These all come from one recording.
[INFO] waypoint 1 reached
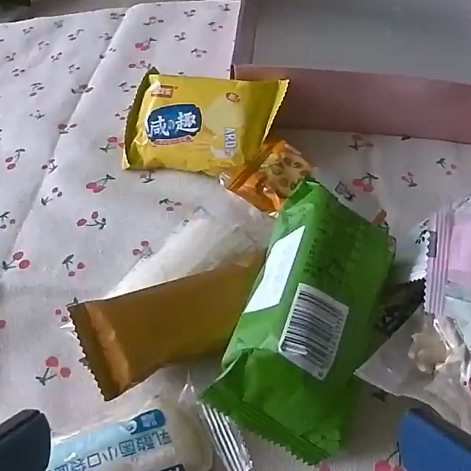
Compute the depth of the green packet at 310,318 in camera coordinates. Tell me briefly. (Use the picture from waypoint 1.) 0.193 m or so.
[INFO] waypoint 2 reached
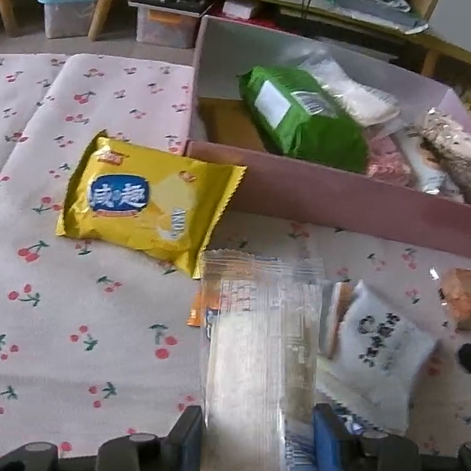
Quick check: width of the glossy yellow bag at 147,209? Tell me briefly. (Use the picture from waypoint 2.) It's about 0.055 m across.
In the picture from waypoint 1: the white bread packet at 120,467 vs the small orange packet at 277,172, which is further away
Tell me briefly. The small orange packet is the more distant one.
